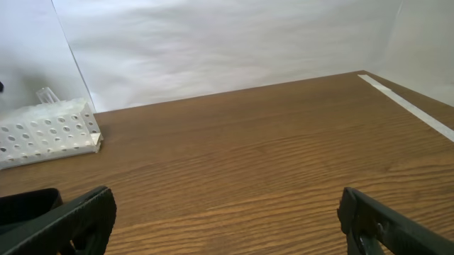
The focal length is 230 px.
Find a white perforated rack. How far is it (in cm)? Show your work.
Location: (50, 131)
Opposite edges: (42, 104), (52, 159)
Apparent size = sqrt((52 - 42)^2 + (159 - 104)^2) = 56 px
Real size: about 10.5 cm
Distance from the camera = focal length * real size / apparent size = 230 * 10.5 / 56 = 43.1 cm
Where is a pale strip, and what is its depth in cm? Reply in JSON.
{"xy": [424, 117], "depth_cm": 46.1}
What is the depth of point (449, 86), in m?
0.662
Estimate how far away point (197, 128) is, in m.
0.498
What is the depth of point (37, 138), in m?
0.420
